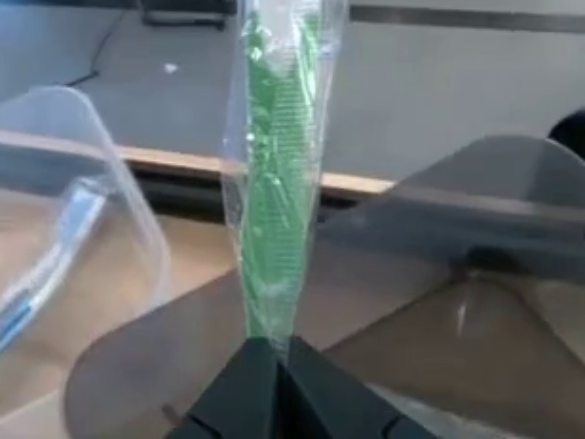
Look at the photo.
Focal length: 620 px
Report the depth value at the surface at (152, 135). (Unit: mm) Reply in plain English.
About 1579 mm from the camera.
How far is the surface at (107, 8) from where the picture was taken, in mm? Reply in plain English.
1955 mm from the camera.
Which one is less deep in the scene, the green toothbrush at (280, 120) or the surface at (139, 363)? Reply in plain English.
The green toothbrush at (280, 120) sits closer.
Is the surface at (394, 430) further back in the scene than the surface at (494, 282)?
no
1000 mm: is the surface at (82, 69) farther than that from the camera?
yes
